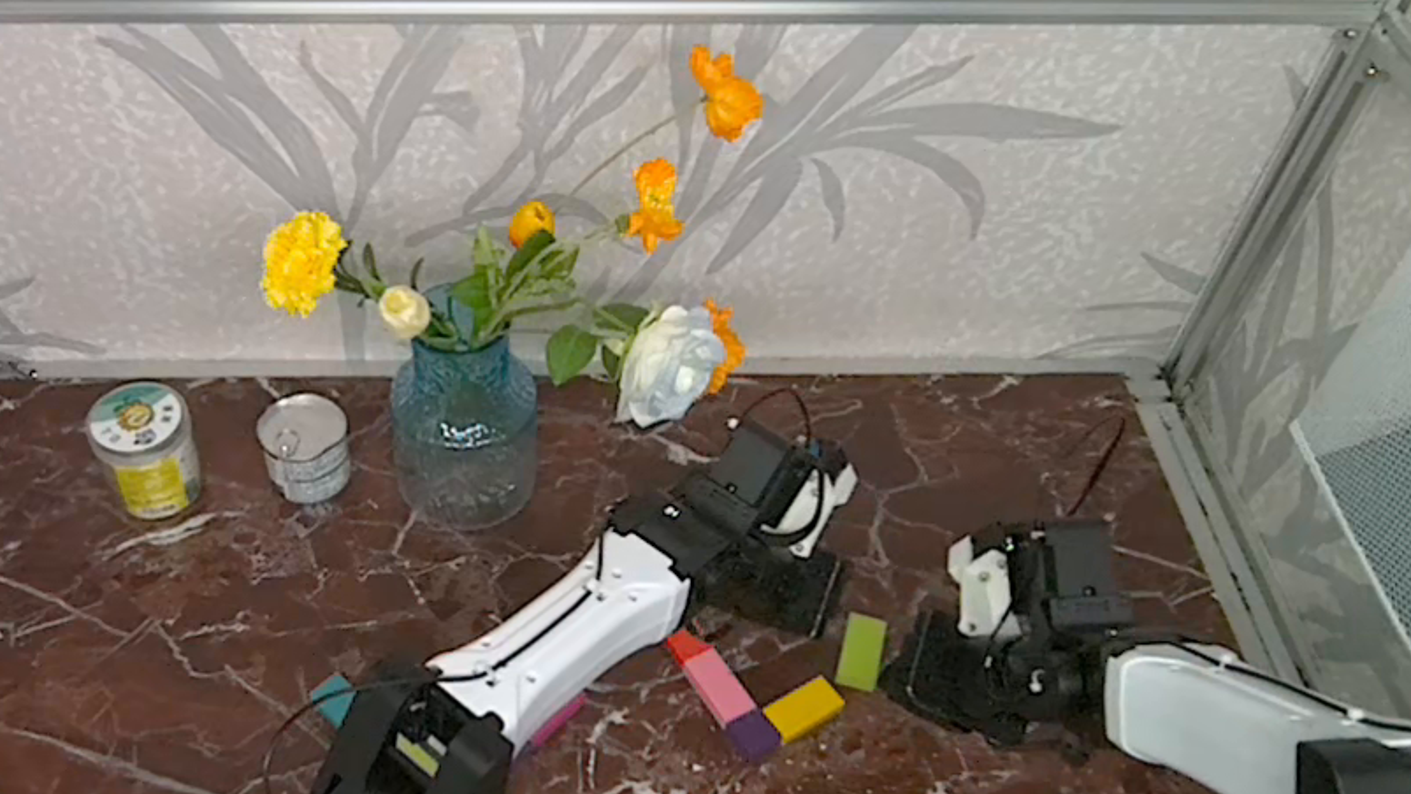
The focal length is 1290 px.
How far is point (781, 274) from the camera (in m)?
1.197
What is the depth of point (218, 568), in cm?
109.3
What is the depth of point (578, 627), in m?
0.750
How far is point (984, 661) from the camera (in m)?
0.839
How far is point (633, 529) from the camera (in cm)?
81.8
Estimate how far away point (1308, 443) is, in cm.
90.9
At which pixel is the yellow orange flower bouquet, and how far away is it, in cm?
(663, 366), 85.3 cm
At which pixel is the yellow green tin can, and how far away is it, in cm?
(146, 434), 107.0 cm
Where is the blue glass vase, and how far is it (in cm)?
(468, 420), 104.9 cm
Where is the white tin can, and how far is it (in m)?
(306, 440), 1.105 m
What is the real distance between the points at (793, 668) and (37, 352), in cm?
77.6
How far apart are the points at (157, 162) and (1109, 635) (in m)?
0.819
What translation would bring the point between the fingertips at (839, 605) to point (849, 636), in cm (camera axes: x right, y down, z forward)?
0.7, 2.5, -0.4
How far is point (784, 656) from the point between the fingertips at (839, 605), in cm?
6.0
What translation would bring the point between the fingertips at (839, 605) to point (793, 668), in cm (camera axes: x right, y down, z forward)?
-3.8, 5.0, -0.7
